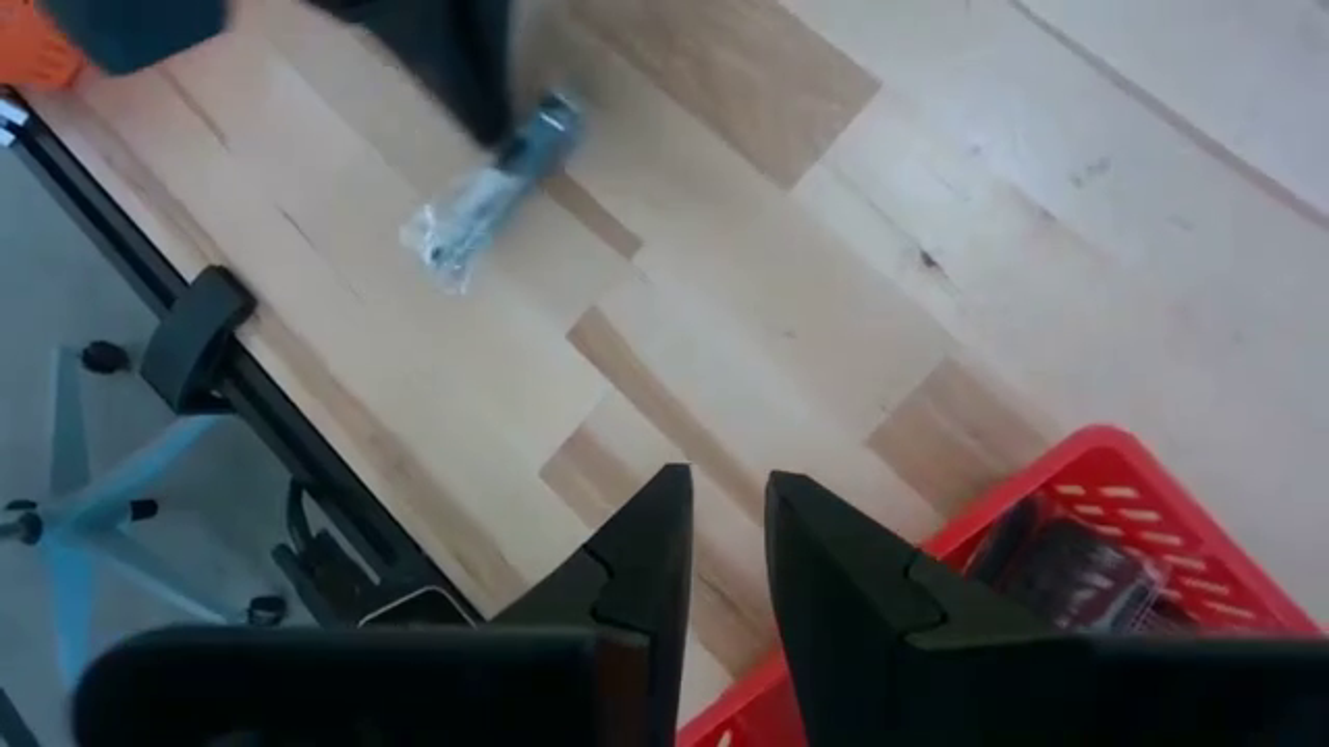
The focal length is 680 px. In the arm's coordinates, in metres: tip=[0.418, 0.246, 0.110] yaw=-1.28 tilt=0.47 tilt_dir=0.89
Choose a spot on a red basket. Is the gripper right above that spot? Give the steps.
Red basket: pixel (1039, 561)
Where the gripper would land: (798, 443)
Error right in the picture ~ 0.068 m
Error up in the picture ~ -0.031 m
Picture right, in the arm's axes = (cos(yaw), sin(yaw)) = (cos(-1.28), sin(-1.28)) = (0.287, -0.958)
Picture up, in the arm's axes = (-sin(yaw), cos(yaw)) = (0.958, 0.287)
Move = error right * picture right + error up * picture up = 0.068 * (0.287, -0.958) + (-0.031) * (0.958, 0.287) = (-0.010, -0.074) m
New position = tip + move = (0.418, 0.246) + (-0.010, -0.074) = (0.408, 0.172) m
Distance to move = sqrt((-0.010)**2 + (-0.074)**2) = 0.075 m
Lined up (within 0.02 m)? 0.075 >= 0.02, so no
